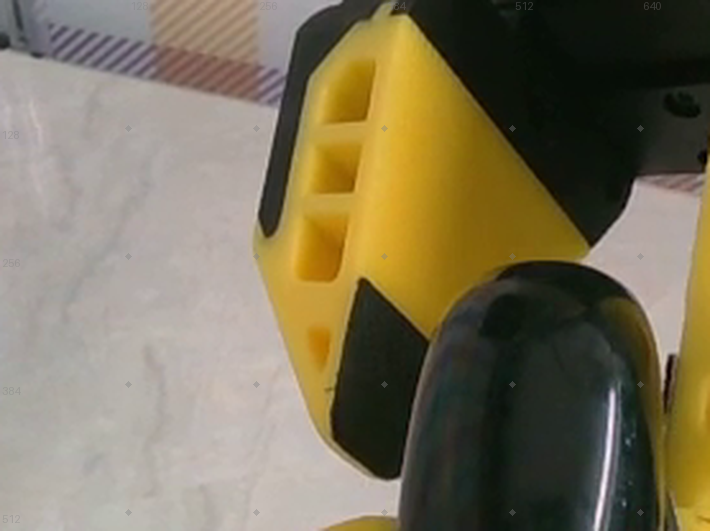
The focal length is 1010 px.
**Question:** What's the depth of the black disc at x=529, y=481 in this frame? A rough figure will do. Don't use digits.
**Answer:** Seven centimetres

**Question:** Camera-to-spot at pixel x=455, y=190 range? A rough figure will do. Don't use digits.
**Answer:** Fifteen centimetres

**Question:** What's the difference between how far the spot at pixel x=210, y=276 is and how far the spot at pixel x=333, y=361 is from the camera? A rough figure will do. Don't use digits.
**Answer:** Forty-six centimetres

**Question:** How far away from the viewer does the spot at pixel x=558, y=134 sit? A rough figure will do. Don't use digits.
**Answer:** Seventeen centimetres

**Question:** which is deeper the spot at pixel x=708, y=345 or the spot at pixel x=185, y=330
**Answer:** The spot at pixel x=185, y=330

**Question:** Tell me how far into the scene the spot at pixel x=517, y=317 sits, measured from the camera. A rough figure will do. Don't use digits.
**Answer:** Seven centimetres

